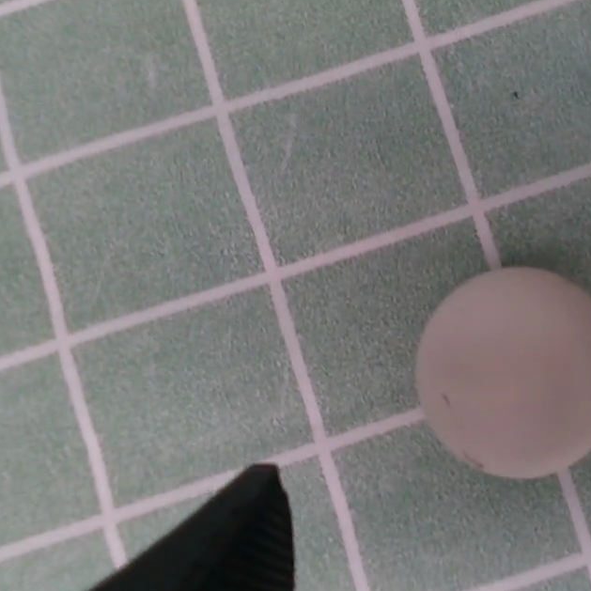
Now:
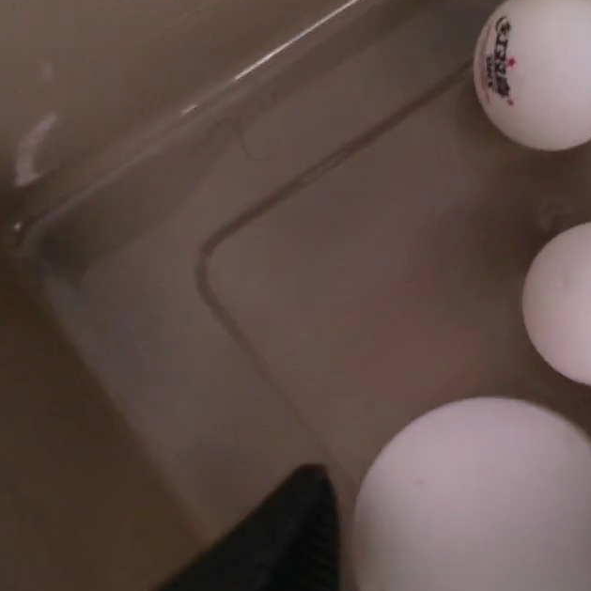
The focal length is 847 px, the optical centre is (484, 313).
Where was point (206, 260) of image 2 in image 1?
out of view
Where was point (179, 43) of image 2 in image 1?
out of view
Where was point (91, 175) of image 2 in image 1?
out of view
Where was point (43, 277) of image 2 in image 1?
out of view
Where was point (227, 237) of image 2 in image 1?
out of view
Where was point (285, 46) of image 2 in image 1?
out of view
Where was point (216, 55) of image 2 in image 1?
out of view
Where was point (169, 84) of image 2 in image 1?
out of view
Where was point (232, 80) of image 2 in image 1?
out of view
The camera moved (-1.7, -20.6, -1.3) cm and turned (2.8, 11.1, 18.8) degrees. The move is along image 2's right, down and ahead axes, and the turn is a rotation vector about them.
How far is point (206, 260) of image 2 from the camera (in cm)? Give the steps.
In image 1: out of view, so can't triangulate
Depth by eye ≈ 23.1 cm
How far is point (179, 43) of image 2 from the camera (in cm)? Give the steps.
In image 1: out of view, so can't triangulate
Depth by eye ≈ 20.9 cm
